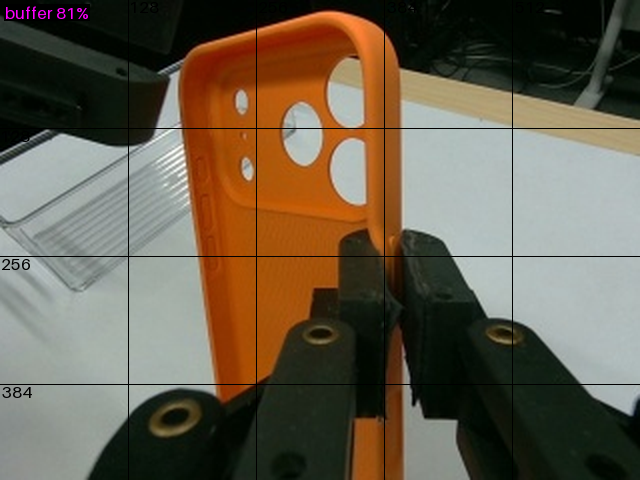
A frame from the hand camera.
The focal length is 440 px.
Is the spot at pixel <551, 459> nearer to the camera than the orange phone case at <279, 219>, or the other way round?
spot at pixel <551, 459>

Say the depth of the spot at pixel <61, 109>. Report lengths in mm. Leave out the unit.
108

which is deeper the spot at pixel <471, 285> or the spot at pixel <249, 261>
spot at pixel <471, 285>

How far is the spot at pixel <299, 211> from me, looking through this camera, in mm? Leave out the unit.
108

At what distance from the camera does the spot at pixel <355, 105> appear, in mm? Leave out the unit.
465

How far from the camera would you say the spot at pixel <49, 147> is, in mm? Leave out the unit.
481

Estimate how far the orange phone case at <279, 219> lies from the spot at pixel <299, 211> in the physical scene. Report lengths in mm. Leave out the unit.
8

